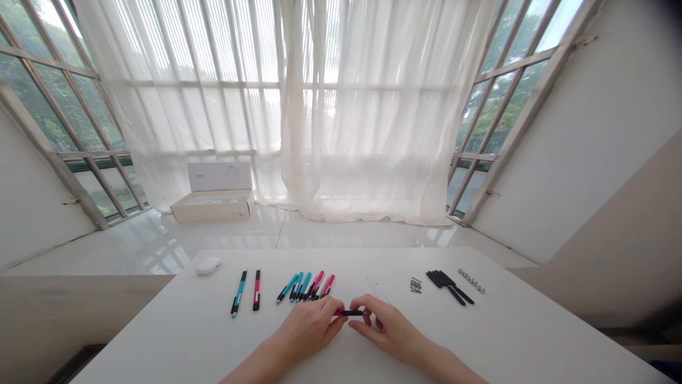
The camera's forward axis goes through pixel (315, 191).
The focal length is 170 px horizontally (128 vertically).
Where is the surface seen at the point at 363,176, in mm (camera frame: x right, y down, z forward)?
(275, -111, 958)

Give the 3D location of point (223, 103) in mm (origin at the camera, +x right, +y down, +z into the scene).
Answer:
(-465, -592, 845)

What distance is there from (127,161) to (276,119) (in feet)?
2.735

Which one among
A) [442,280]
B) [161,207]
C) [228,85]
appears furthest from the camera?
[161,207]

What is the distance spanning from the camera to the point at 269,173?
1010mm

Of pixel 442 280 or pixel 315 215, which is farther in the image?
pixel 315 215

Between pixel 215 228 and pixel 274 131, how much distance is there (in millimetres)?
1063

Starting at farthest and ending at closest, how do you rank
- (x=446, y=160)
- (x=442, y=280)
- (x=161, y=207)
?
1. (x=161, y=207)
2. (x=446, y=160)
3. (x=442, y=280)

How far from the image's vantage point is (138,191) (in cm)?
92.5

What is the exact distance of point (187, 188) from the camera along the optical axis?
3.300 ft

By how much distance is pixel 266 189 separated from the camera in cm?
107.5

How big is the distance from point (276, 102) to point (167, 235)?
52.91 inches

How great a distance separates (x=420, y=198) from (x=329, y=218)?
1.781 feet

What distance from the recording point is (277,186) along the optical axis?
42.02 inches

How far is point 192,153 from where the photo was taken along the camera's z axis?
95.8 cm

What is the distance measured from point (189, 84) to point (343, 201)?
1.088 meters

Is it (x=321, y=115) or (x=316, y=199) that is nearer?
(x=321, y=115)

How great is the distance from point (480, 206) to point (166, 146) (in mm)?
1625

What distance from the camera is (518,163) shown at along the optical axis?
64.2 cm

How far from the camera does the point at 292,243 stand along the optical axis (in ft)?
3.991

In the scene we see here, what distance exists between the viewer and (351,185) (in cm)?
98.0

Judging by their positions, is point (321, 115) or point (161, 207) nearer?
point (321, 115)

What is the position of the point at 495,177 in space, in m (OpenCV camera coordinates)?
(0.742, -0.076, 0.683)
